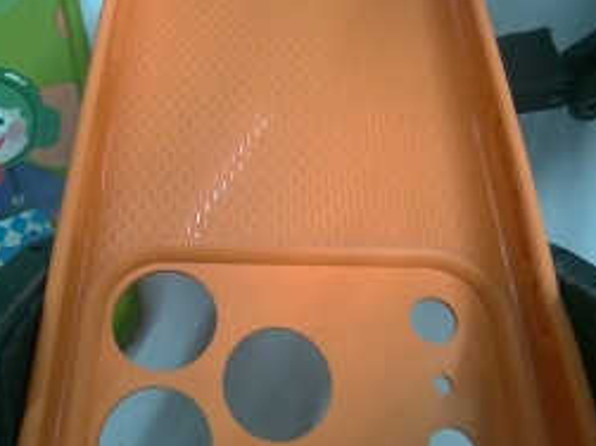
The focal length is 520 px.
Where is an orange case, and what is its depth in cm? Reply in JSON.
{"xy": [300, 164], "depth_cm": 8.8}
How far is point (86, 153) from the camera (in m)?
0.080
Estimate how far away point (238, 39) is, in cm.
9.9
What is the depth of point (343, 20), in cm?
10.3
